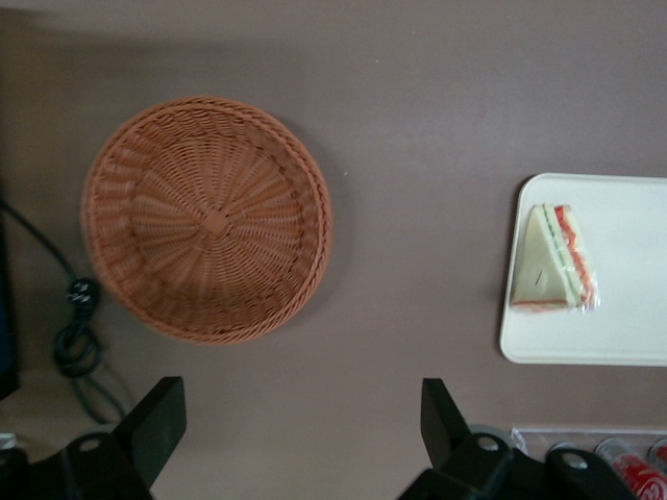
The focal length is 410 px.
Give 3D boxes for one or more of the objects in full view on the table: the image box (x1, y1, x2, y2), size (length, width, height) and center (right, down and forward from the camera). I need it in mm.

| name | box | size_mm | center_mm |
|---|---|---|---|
| brown wicker basket | [82, 97, 331, 344] | [283, 281, 59] | [-149, -32, 501] |

